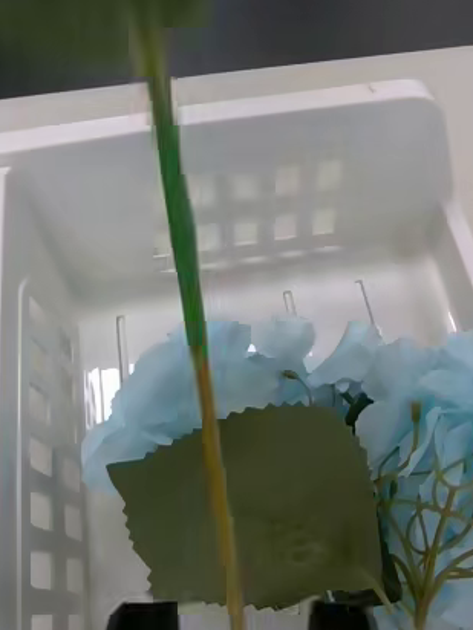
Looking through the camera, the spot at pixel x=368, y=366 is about 10 inches away.
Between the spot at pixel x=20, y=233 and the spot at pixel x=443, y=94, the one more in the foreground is the spot at pixel x=20, y=233.
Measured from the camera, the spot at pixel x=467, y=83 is 19 inches away.
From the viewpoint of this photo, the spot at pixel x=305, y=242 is 15 inches away.
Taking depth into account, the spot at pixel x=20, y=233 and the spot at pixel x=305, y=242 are 7 inches apart.
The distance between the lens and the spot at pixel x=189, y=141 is 12 inches.
